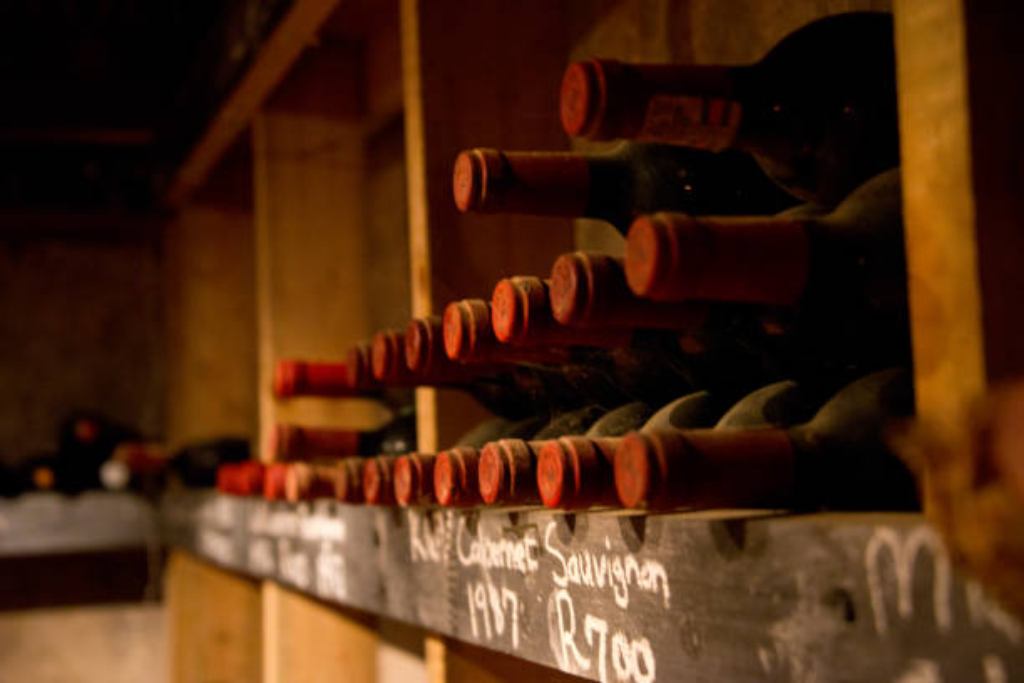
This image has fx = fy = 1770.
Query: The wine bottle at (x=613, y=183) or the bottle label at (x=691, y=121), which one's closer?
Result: bottle label
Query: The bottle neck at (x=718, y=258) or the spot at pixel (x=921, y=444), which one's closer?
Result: spot at pixel (x=921, y=444)
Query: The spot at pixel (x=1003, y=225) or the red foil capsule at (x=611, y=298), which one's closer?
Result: spot at pixel (x=1003, y=225)
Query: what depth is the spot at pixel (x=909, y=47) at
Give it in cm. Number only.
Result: 58.7
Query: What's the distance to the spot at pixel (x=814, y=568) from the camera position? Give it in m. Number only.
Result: 0.602
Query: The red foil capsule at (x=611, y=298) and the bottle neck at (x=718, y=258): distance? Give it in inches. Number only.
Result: 2.9
